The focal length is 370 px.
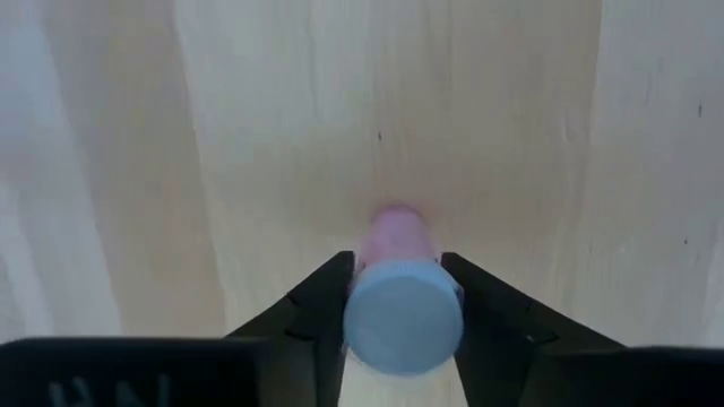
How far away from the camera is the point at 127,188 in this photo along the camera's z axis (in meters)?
0.142

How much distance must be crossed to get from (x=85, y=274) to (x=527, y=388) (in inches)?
6.79

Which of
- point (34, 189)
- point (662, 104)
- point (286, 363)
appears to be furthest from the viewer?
point (34, 189)

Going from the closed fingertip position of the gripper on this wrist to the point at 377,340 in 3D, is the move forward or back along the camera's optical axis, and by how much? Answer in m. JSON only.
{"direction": "back", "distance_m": 0.030}

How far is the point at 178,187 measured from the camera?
0.459 feet

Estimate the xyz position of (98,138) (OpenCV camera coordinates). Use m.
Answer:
(-0.101, -0.026, 0.137)

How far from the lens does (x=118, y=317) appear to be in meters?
0.157

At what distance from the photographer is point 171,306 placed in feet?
0.505

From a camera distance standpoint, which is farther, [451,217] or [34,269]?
[34,269]

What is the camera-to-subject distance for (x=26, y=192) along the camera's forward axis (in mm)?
146

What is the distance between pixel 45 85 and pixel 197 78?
59mm

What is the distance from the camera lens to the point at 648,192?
0.126 meters

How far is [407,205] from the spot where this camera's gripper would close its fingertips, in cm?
3.2

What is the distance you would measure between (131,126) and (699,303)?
22.2 cm

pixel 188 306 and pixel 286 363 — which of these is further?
pixel 188 306

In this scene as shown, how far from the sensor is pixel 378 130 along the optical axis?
128mm

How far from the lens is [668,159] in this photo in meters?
0.123

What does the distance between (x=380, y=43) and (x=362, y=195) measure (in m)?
0.052

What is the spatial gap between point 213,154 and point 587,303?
15.2 cm

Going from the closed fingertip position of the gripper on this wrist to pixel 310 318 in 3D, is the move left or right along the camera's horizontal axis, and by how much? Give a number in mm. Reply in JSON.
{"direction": "left", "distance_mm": 20}

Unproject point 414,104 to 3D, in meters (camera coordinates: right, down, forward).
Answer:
(0.017, -0.035, 0.125)

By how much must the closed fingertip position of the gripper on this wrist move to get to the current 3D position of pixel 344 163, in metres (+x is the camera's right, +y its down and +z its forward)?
(-0.018, -0.035, 0.023)

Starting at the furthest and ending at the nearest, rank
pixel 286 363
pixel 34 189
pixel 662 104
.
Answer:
pixel 34 189 > pixel 662 104 > pixel 286 363

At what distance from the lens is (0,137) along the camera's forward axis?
0.140 metres

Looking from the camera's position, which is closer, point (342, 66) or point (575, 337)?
point (575, 337)

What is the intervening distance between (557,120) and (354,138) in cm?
6.9

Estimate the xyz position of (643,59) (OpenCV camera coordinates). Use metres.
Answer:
(0.089, -0.047, 0.116)
